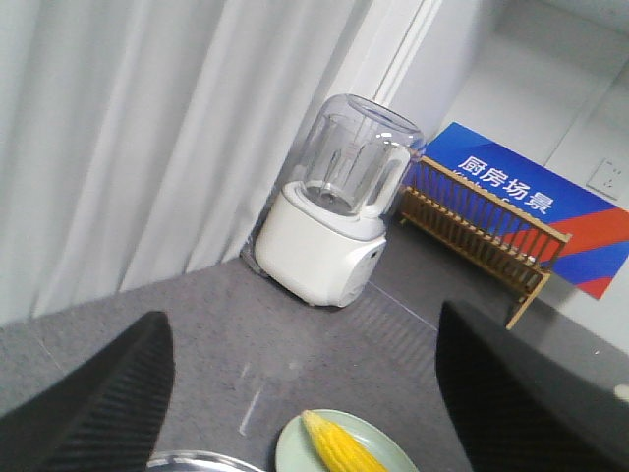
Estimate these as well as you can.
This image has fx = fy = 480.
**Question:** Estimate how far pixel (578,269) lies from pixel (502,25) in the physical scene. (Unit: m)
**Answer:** Estimated: 0.730 meters.

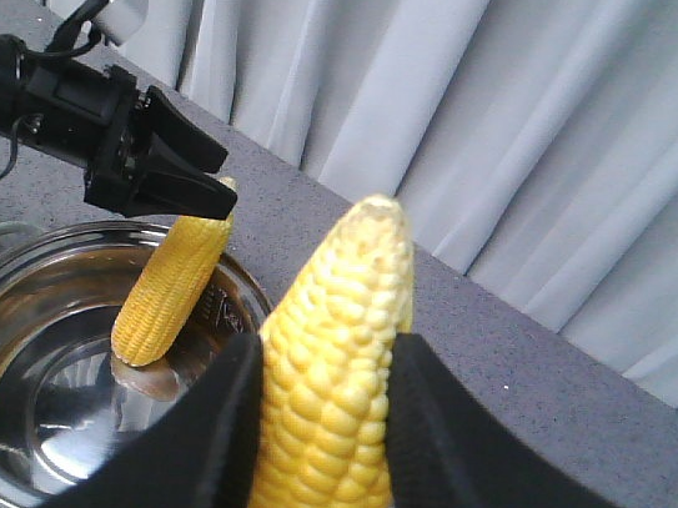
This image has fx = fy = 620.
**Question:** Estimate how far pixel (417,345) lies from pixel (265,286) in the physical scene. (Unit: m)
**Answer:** Estimated: 0.568 meters.

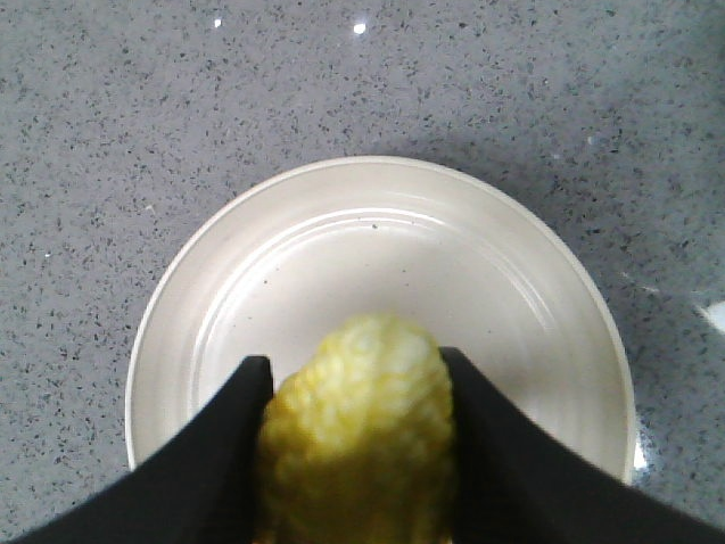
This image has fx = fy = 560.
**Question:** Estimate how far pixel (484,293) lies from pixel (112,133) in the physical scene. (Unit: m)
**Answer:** Estimated: 0.196 meters.

